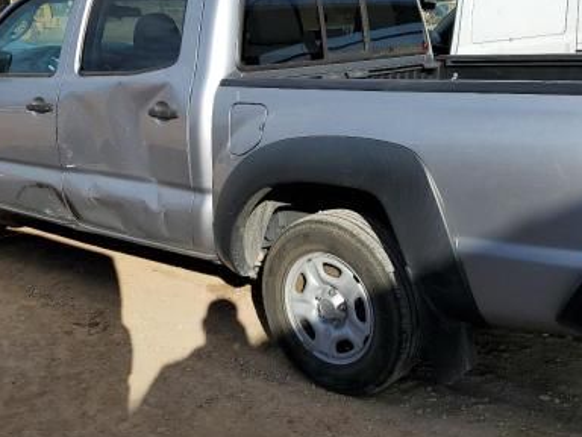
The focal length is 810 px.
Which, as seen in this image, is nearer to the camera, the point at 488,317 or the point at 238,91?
the point at 488,317

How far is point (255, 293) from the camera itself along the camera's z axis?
4599mm

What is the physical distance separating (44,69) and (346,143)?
220 centimetres

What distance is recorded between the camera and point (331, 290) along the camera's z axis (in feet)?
11.4

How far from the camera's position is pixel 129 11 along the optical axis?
4051 millimetres

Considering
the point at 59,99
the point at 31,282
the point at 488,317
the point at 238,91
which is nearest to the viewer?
the point at 488,317

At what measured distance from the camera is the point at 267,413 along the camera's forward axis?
3.44 metres

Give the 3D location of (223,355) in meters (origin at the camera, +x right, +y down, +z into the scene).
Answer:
(-0.33, 0.67, 3.99)

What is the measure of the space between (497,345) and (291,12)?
6.36 ft

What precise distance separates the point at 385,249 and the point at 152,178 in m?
1.28

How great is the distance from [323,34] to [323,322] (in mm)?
1488

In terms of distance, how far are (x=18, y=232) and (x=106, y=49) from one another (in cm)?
256

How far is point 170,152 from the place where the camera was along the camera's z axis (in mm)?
3759

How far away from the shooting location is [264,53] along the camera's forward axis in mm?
3745

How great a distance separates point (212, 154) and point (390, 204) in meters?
0.96

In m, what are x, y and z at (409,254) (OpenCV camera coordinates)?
(0.45, 0.13, 3.05)

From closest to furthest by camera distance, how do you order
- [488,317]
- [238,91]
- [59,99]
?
[488,317] → [238,91] → [59,99]

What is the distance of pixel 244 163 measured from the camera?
3463 mm

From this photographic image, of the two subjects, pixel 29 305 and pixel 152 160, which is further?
pixel 29 305

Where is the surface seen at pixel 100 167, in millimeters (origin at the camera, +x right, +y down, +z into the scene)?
(-969, -261, 4155)

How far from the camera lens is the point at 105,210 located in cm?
422

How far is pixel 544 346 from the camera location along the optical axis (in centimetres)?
397

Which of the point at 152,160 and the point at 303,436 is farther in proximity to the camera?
the point at 152,160
